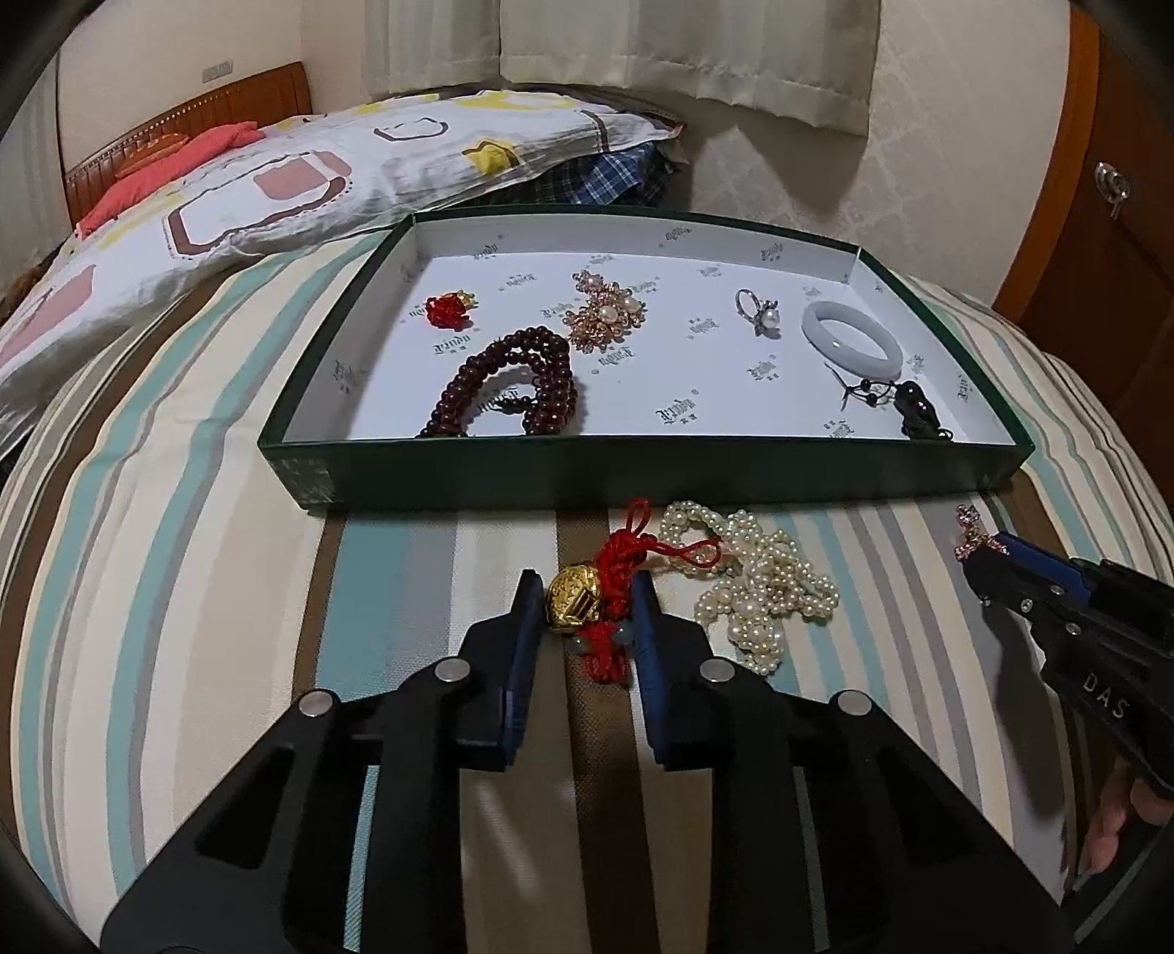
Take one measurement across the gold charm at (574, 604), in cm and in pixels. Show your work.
Real span ≈ 1.9 cm
Edges: (571, 565), (577, 631)
Span in the image = √((577 − 571)² + (631 − 565)²) = 66 px
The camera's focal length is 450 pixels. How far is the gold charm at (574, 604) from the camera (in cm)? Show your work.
Depth = focal length × real span ÷ span in the image = 450 × 1.9 ÷ 66 = 13.0 cm
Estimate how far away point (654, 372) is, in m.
0.197
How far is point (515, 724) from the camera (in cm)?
7.0
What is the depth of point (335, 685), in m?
0.104
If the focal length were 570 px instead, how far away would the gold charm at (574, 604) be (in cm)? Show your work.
Depth = focal length × real span ÷ span in the image = 570 × 1.9 ÷ 66 = 16.4 cm
